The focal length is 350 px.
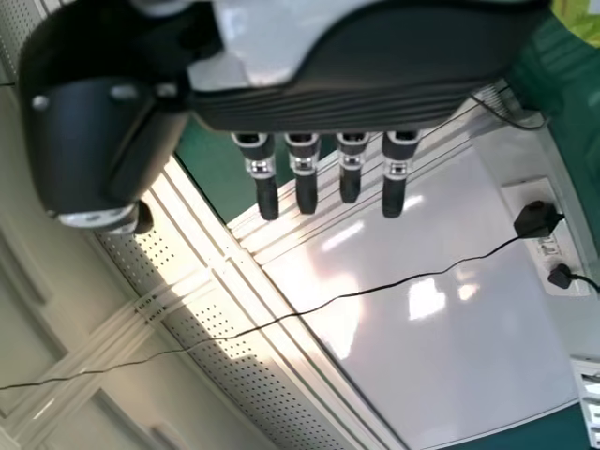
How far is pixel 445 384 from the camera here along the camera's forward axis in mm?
728

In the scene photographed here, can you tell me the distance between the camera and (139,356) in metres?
0.790

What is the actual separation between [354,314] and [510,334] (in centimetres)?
32.5

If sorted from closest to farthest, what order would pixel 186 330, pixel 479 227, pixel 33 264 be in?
pixel 479 227 → pixel 33 264 → pixel 186 330

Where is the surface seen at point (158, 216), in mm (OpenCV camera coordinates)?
(-368, -22, 760)

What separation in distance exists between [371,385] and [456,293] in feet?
1.054

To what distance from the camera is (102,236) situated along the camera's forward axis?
85.1 cm

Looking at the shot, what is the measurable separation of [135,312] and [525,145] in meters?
0.932

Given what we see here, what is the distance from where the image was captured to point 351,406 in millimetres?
819

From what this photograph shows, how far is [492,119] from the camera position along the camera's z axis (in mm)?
501

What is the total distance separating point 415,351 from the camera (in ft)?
2.349

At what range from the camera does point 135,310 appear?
0.841m

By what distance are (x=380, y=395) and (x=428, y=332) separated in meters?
0.230

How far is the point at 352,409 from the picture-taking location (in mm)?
821

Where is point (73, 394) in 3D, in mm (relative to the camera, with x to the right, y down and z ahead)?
(-526, 360, 593)

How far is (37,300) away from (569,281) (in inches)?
41.02

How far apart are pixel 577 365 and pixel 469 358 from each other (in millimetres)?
233

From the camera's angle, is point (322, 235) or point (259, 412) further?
point (259, 412)

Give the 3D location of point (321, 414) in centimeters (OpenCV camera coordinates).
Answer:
(0.3, 49.8, 85.6)

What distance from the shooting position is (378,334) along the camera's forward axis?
28.55 inches

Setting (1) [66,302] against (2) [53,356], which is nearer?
(2) [53,356]

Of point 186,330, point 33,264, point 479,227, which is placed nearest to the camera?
point 479,227

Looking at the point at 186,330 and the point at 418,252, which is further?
the point at 186,330
